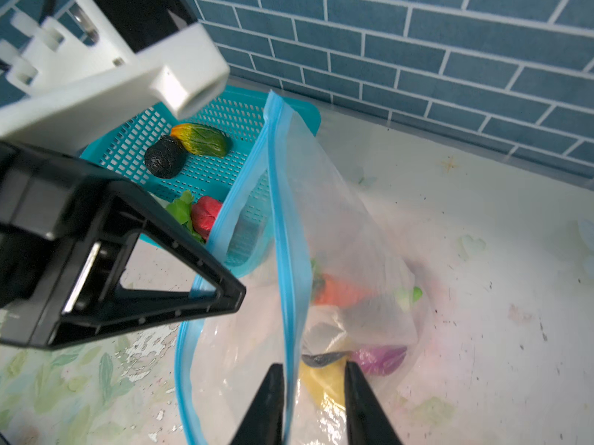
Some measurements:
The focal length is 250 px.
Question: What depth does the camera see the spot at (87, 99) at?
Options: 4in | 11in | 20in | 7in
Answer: 4in

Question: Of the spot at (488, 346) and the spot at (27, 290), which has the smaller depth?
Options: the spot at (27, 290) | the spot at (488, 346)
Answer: the spot at (27, 290)

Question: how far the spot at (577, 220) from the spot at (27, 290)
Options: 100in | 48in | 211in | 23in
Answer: 23in

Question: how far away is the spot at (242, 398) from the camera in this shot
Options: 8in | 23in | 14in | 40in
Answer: 14in

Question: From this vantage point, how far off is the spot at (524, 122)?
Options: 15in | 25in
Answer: 15in

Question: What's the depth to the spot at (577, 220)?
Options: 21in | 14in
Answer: 14in

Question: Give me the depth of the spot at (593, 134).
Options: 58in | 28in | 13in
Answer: 13in

